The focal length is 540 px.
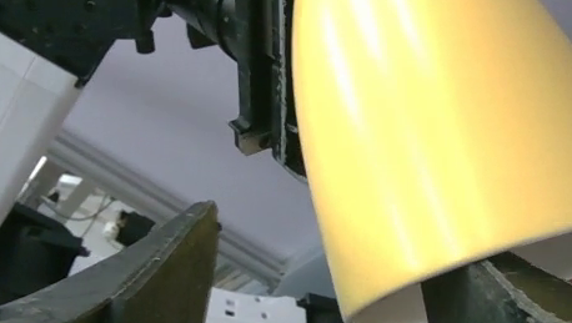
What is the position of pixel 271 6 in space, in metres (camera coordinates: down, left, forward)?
(-0.060, 0.005, 0.208)

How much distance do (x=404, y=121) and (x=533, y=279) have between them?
42 millimetres

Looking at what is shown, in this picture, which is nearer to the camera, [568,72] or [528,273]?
[528,273]

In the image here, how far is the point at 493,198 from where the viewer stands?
0.331 feet

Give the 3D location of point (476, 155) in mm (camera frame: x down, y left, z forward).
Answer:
(-1, -38, 105)

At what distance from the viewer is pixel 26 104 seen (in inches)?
12.07

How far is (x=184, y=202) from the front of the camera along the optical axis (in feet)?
2.678

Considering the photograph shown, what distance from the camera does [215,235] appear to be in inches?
5.71

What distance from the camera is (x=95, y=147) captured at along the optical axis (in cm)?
76.6

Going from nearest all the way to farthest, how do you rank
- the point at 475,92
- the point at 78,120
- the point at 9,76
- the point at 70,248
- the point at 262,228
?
the point at 475,92 → the point at 9,76 → the point at 70,248 → the point at 78,120 → the point at 262,228

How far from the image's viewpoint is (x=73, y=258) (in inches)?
16.97

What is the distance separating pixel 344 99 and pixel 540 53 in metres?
0.045

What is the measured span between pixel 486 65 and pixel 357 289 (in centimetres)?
5.6

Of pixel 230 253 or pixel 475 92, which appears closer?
pixel 475 92

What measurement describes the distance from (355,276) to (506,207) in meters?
0.036

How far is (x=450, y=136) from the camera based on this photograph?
108 mm

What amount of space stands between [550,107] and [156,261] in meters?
0.084

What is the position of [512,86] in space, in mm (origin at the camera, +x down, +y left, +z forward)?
(-16, -48, 111)

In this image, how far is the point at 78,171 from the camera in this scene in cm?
74.8

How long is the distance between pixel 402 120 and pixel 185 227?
5.2cm

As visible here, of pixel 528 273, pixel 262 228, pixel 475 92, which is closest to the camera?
pixel 528 273

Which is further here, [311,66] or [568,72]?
[311,66]

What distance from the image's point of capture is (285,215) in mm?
810
